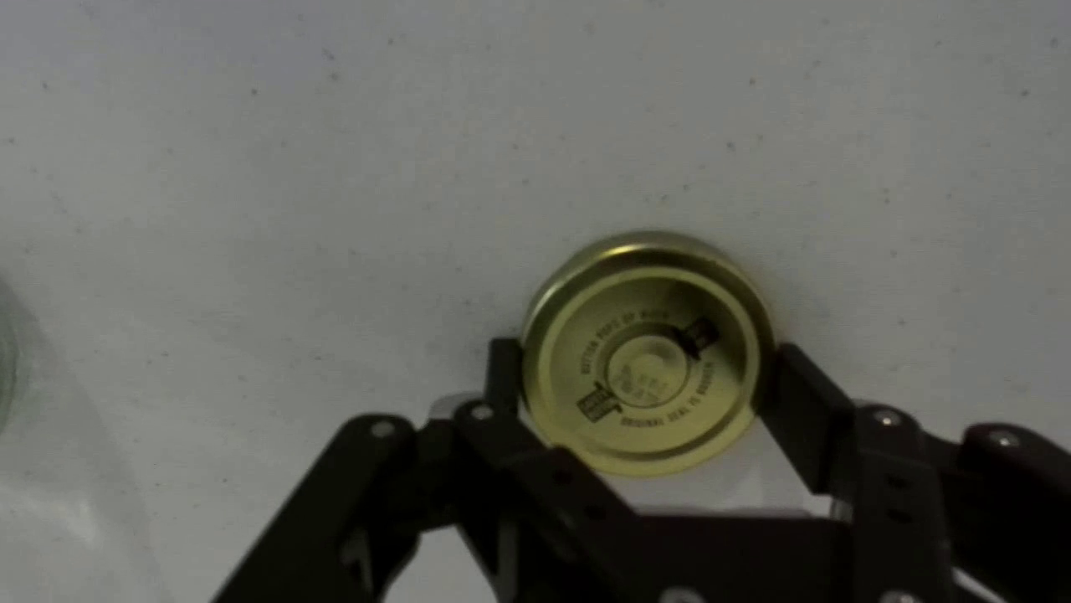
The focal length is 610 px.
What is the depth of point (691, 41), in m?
0.128
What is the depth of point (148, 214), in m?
0.146
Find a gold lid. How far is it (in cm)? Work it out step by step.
Pixel: (648, 332)
Edge pixels: (609, 472), (680, 235)
Size in the image = √((680 - 609)² + (472 - 235)²) = 247 px
Physical size ≈ 6.3 cm
Distance from the camera = focal length × physical size / size in the image = 610 × 6.3 / 247 = 15.6 cm
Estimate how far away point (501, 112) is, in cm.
13.4
